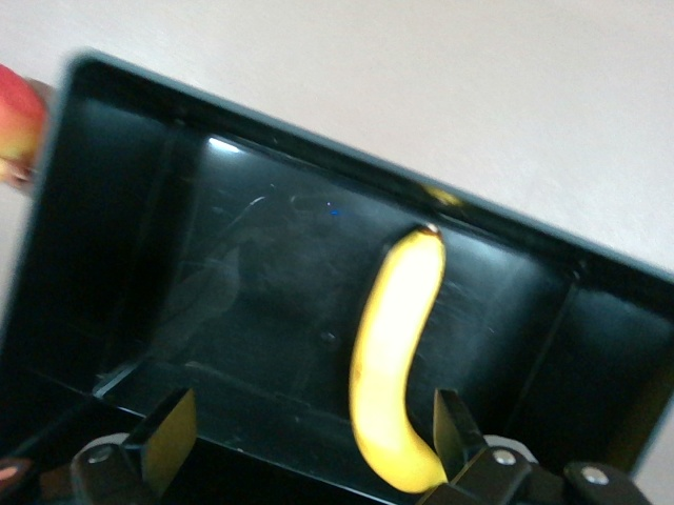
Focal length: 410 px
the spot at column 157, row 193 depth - 28 centimeters
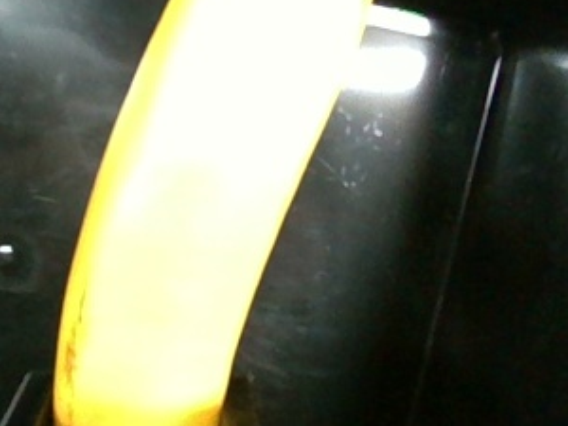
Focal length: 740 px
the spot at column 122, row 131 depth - 13 centimeters
